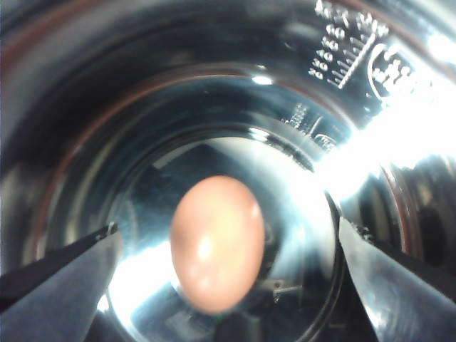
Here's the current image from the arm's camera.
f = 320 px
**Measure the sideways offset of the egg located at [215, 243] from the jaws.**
left: 0.7 centimeters

